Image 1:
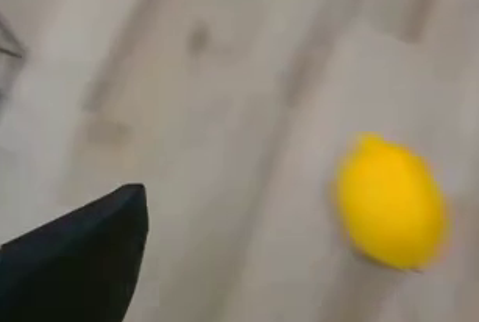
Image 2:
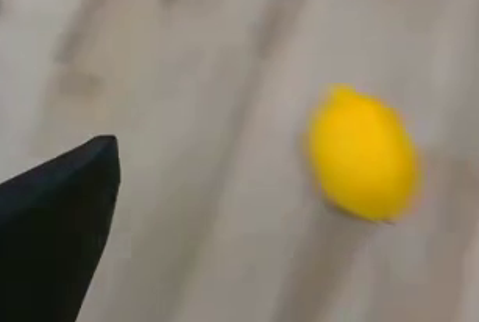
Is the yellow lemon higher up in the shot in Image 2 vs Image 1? yes
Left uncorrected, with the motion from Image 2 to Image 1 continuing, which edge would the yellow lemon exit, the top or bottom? bottom
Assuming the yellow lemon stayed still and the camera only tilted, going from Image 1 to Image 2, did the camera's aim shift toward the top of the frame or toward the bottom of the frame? toward the bottom of the frame
